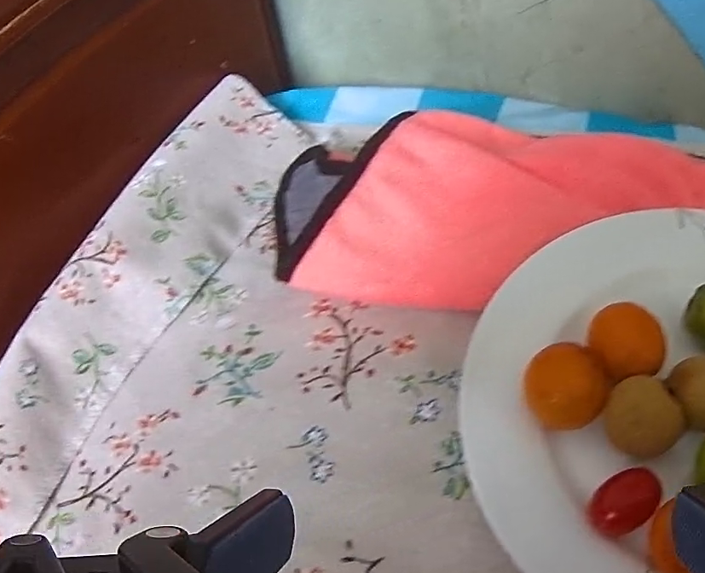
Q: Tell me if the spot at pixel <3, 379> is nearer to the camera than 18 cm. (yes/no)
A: No
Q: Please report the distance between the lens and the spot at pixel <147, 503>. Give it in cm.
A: Roughly 24.5 cm
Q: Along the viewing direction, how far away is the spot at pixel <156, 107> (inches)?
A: Roughly 13.9 in
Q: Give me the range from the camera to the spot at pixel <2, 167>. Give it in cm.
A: Roughly 26.8 cm
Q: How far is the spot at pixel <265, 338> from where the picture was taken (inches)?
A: Roughly 11.4 in
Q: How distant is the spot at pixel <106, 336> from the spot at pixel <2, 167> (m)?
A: Roughly 0.098 m
